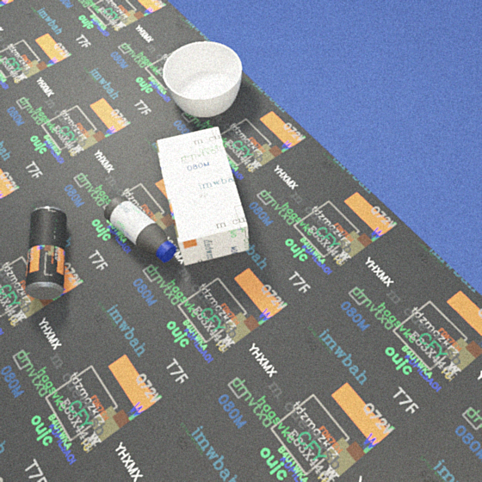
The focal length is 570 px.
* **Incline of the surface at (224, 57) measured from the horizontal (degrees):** 81
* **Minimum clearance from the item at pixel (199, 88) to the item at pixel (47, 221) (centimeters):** 26.9
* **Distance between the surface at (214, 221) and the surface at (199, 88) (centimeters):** 33.1
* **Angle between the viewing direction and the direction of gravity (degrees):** 29
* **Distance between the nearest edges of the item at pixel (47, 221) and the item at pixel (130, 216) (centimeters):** 5.8
